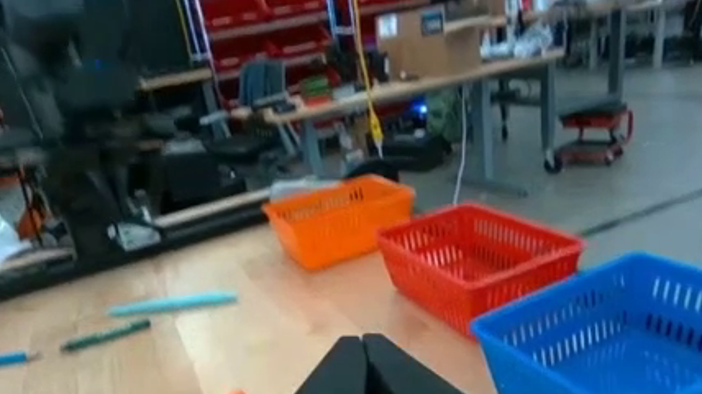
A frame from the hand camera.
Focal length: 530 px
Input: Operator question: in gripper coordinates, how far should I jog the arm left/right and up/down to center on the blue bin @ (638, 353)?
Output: 210 mm right and 123 mm down
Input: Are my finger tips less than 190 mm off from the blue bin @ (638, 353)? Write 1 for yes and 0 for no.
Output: 0
